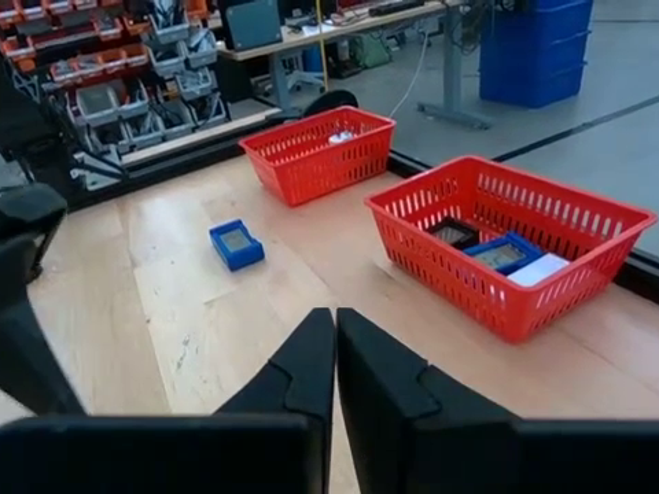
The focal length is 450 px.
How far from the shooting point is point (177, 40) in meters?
1.86

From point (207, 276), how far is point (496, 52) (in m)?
2.99

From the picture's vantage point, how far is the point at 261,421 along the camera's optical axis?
0.04 metres

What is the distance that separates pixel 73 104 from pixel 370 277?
209.3cm

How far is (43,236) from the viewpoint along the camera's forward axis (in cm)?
18.6

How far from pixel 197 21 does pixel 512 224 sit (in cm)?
195.7

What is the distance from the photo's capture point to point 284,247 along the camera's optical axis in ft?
1.37

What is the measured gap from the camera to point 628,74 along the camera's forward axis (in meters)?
3.06

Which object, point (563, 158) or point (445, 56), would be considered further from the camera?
point (445, 56)

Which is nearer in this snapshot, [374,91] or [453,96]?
[453,96]

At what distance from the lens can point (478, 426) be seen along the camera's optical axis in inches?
1.68

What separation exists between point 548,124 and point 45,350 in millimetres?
2846

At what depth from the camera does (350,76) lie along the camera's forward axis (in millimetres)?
3946

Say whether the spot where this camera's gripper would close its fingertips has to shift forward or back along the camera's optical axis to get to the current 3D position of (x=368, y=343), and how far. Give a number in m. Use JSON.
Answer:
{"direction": "back", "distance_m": 0.026}

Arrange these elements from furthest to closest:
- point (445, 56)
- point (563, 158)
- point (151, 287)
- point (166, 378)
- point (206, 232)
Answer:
point (445, 56) → point (563, 158) → point (206, 232) → point (151, 287) → point (166, 378)

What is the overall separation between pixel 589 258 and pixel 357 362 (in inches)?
8.93

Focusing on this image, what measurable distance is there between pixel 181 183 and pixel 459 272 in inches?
16.85

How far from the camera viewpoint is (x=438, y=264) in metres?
0.31

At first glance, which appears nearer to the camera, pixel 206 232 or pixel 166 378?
pixel 166 378

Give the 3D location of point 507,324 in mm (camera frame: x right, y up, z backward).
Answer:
(106, -47, -278)

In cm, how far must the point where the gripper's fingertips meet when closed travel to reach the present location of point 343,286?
25.0

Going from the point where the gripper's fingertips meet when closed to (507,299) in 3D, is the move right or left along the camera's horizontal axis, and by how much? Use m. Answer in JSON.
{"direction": "right", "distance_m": 0.100}

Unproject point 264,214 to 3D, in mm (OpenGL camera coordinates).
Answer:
(-72, 35, -481)

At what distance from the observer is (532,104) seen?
110.95 inches

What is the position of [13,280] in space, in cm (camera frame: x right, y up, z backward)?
(-12.5, -1.3, -16.5)

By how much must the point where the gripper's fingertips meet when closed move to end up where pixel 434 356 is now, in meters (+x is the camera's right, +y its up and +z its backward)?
(0.065, -0.050, -0.178)

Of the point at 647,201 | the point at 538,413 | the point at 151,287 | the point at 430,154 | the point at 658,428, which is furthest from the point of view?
the point at 430,154
